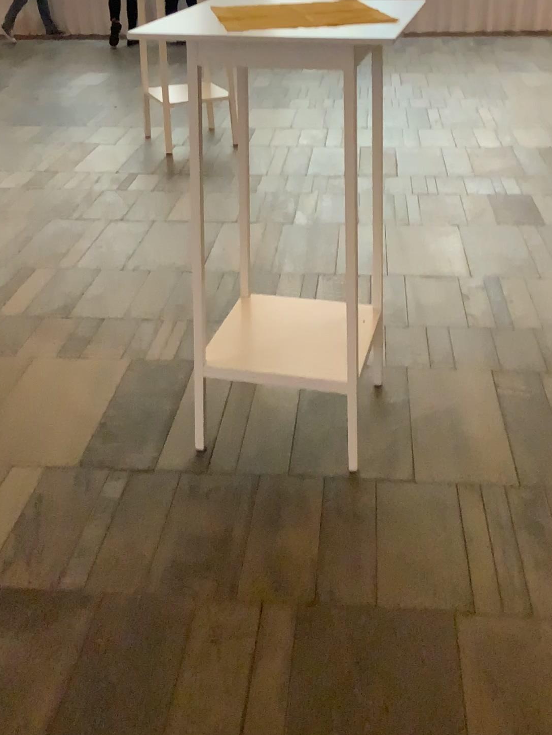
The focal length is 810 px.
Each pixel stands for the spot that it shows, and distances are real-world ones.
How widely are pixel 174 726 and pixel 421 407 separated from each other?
1275 millimetres

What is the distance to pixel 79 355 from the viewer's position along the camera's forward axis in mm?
2915

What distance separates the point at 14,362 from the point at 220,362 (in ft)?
3.14

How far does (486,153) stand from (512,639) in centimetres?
367

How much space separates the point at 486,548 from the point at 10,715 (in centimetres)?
115

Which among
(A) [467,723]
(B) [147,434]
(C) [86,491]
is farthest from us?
(B) [147,434]

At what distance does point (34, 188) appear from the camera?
4.49 metres

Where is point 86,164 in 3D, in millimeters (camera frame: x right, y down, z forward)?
(-1133, -1216, 4807)

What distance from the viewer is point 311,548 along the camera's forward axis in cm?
207

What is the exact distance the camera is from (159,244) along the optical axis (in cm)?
373

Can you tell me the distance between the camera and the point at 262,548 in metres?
2.08

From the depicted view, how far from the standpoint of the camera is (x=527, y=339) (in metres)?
2.92

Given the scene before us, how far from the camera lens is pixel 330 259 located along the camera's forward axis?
11.7ft

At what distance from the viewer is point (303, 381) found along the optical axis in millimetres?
2233

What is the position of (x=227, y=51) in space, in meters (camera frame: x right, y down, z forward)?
(-0.11, -0.71, 1.78)

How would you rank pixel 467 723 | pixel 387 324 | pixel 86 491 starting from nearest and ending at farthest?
pixel 467 723, pixel 86 491, pixel 387 324

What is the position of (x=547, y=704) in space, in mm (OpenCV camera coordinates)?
(546, 677, 1663)

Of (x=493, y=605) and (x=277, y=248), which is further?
(x=277, y=248)

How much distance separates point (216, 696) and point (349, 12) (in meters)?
1.55

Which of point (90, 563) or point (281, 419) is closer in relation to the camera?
point (90, 563)

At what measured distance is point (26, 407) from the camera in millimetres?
2641

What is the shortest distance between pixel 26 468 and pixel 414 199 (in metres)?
2.63

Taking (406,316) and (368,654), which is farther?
(406,316)
